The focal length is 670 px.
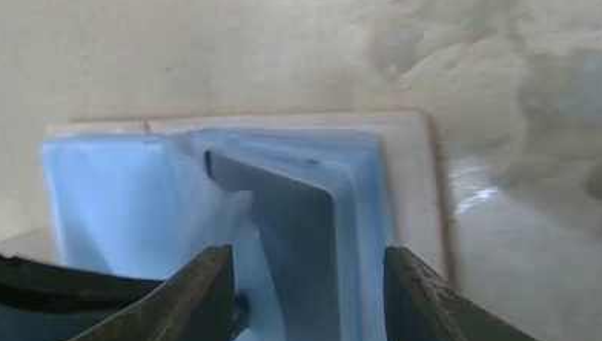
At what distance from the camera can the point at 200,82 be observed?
0.693 feet

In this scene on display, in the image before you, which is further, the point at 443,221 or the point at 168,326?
the point at 443,221

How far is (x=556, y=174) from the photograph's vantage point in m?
0.155

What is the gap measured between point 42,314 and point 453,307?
10.1 centimetres

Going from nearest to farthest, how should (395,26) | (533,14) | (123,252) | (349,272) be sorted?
(533,14) < (395,26) < (349,272) < (123,252)

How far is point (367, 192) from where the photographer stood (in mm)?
182

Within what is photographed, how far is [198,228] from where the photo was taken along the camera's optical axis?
22.5 centimetres

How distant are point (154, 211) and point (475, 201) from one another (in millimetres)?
118

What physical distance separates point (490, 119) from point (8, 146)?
8.47 inches

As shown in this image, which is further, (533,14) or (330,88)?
(330,88)

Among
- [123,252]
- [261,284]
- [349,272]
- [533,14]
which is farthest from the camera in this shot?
[123,252]

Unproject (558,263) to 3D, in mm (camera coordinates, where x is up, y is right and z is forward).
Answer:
(-23, 63, 163)

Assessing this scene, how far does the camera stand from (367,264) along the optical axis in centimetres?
19.1

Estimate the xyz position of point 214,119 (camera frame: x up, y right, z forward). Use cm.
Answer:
(1.6, -2.8, 21.3)

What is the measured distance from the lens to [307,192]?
195 mm

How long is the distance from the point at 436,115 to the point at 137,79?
0.359ft

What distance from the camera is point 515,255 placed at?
169 millimetres

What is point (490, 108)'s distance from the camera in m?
0.159

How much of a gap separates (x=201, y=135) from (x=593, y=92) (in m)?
0.120

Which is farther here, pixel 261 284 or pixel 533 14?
pixel 261 284

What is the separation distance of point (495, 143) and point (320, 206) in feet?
0.179

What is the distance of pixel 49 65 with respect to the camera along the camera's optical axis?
0.254m

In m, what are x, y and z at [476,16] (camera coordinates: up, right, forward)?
(0.036, 0.041, 0.153)
